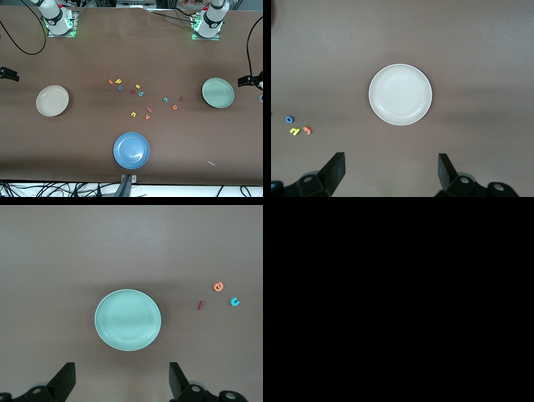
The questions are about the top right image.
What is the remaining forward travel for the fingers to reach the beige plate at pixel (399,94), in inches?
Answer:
About 14.2in, forward only.
